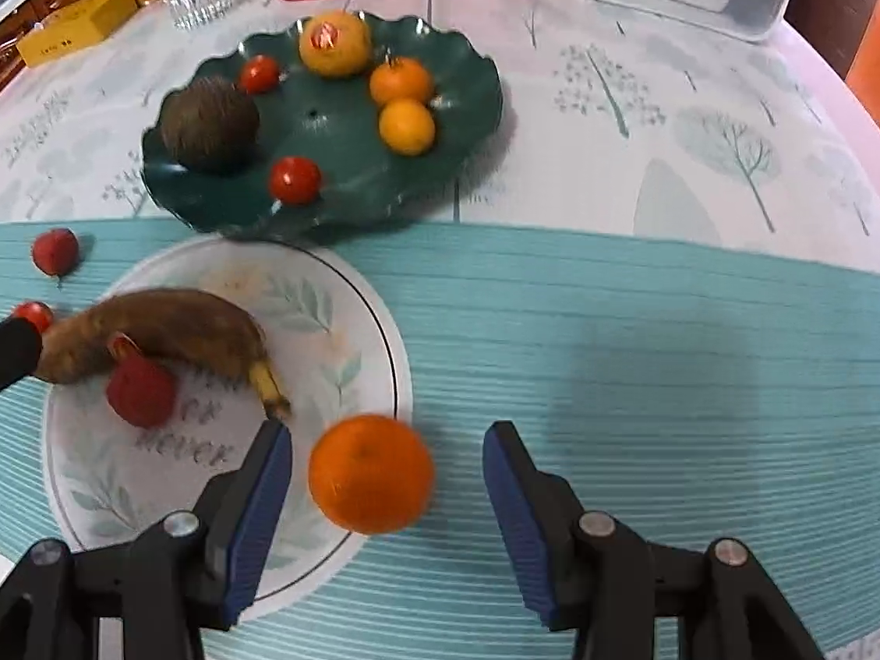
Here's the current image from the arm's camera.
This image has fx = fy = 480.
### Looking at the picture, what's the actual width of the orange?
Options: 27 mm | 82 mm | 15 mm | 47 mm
47 mm

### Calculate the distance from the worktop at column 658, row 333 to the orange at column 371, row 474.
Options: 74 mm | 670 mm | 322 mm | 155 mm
155 mm

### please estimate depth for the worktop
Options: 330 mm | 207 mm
207 mm

